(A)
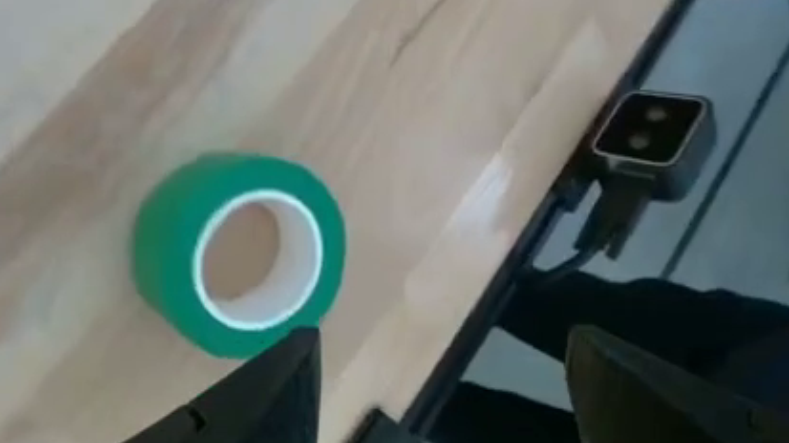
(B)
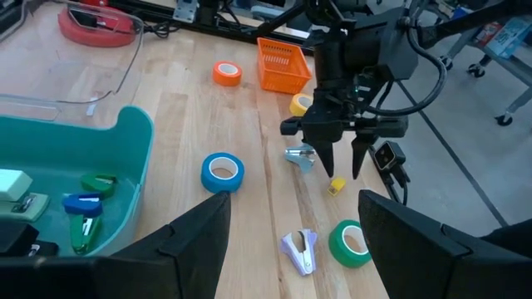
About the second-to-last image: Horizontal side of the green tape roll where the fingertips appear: right
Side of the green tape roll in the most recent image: right.
